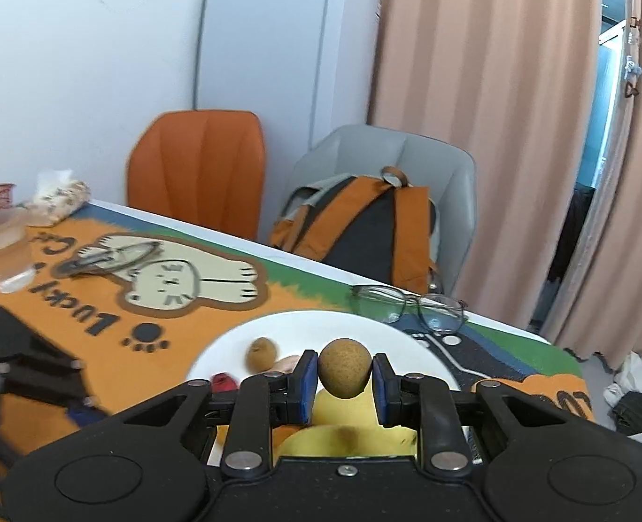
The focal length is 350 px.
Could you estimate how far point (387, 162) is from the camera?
78.2 centimetres

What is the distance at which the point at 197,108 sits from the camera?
43.48 inches

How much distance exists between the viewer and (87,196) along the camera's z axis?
603 millimetres

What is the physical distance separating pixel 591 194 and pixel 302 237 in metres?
1.246

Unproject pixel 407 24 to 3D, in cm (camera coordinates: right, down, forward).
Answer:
(32.9, -97.1, 114.8)

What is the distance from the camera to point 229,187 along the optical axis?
3.288 ft

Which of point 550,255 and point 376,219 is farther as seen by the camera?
point 550,255

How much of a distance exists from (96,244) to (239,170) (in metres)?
0.581

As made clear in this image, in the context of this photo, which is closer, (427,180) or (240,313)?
(240,313)

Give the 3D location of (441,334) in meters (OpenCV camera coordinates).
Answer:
(0.129, 0.078, 0.352)

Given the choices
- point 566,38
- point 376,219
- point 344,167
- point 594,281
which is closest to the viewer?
point 376,219

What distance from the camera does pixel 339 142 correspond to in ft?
2.673

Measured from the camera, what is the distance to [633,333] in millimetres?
1084

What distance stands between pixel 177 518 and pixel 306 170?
807 millimetres

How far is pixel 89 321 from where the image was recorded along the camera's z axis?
12.31 inches

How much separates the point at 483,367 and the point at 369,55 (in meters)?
1.241

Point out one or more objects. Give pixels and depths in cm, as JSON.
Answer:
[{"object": "brown round fruit", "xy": [344, 367], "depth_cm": 13.6}]

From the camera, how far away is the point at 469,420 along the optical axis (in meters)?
0.084
